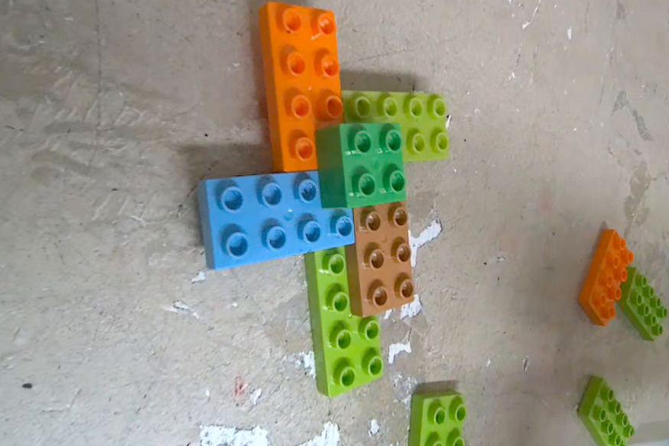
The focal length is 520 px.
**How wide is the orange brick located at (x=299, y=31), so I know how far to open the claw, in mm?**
32 mm

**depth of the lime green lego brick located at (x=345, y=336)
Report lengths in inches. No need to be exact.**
9 in

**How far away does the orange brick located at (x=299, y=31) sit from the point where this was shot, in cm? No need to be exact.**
21 cm

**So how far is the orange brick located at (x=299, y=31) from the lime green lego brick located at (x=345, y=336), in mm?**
126 mm

